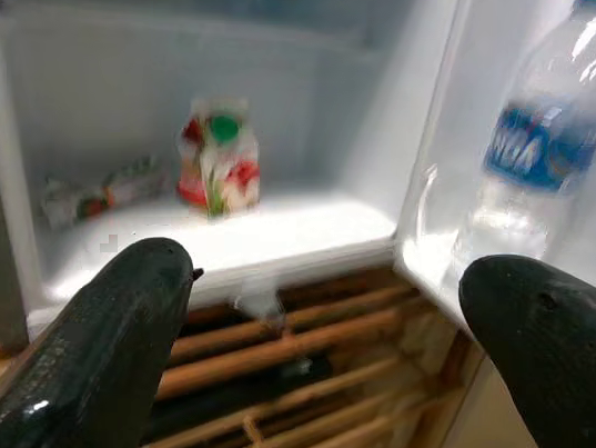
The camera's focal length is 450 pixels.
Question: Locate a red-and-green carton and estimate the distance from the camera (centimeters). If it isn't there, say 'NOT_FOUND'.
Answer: (219, 157), 44.6 centimetres

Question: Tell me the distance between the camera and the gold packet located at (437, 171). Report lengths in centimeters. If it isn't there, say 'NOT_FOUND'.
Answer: NOT_FOUND

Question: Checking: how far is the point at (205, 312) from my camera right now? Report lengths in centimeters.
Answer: Depth: 40.4 centimetres.

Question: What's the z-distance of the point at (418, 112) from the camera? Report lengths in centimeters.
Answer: Its depth is about 43.8 centimetres.

